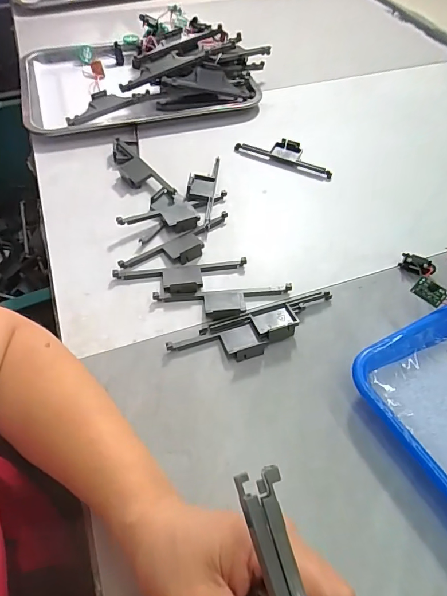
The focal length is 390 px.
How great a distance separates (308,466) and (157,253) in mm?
259

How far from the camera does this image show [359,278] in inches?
16.60

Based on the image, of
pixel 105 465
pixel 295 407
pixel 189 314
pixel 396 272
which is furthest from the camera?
pixel 396 272

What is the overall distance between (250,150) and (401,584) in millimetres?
496

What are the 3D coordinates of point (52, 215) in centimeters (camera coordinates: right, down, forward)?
(-20.5, -9.9, 46.7)

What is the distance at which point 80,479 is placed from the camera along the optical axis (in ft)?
0.82

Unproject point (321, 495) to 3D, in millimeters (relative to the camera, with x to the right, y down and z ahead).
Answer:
(73, 148, 291)

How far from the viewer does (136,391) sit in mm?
334

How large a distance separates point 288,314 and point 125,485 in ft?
0.71

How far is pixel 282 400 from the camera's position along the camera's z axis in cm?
33.5

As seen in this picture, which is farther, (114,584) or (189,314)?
(189,314)

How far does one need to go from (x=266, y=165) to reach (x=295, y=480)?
1.306 feet

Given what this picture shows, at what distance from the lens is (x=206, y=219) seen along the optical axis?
0.46 metres

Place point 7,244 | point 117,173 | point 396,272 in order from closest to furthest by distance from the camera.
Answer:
point 396,272, point 117,173, point 7,244

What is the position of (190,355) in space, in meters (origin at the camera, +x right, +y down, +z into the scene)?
(-0.030, 0.052, 0.358)

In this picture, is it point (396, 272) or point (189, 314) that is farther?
point (396, 272)

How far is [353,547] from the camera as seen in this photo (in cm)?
27.2

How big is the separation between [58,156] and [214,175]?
0.22 metres

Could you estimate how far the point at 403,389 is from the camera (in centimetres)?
33.6

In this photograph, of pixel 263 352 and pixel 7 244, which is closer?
pixel 263 352

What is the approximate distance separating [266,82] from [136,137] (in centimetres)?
27.5

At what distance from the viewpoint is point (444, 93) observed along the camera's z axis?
0.68m

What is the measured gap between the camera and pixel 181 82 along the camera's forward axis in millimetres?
576
